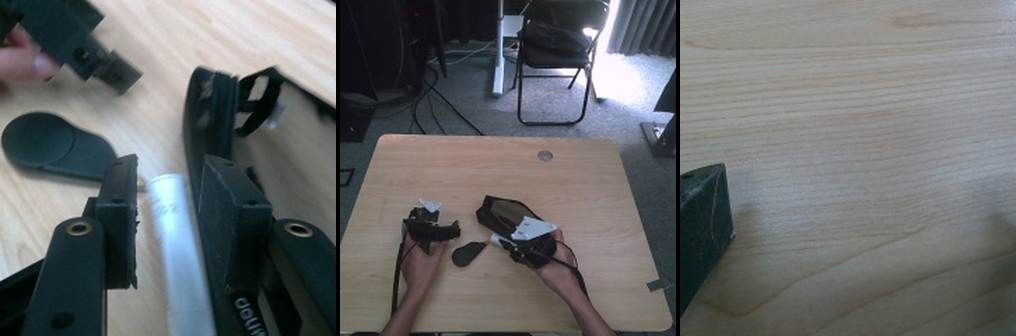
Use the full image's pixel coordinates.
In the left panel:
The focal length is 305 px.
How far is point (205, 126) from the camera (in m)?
0.18
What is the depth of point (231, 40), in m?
0.33
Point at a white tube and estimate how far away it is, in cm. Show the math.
Position in the image: (179, 238)
Edge pixels: (163, 258), (200, 253)
Span in the image = √((200 - 163)² + (258 - 253)²) = 37 px
Physical span ≈ 2.0 cm
Distance from the camera = focal length · physical span / span in the image = 305 · 2.0 / 37 = 16.5 cm
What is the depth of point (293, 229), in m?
0.07
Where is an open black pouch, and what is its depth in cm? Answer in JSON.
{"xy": [327, 161], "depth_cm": 24.3}
